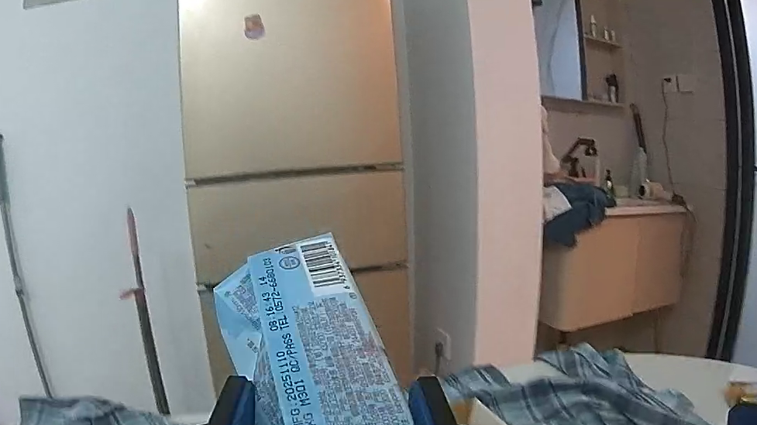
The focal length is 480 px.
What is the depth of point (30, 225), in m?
1.406
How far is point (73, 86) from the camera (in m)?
1.350
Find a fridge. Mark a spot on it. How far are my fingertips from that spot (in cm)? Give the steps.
Where the fingertips would meet: at (331, 389), depth ≈ 13.1 cm
Fridge: at (291, 125), depth ≈ 106.3 cm
Ahead = object depth - fingertip depth = 106.3 - 13.1 = 93.2 cm
Right of the fingertips ≈ -9.4 cm
Down from the fingertips ≈ -35.6 cm
Total distance = sqrt(ahead^2 + right^2 + down^2) = sqrt(93.2^2 + (-9.4)^2 + (-35.6)^2) = 100.2 cm
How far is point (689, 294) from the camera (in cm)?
168.0
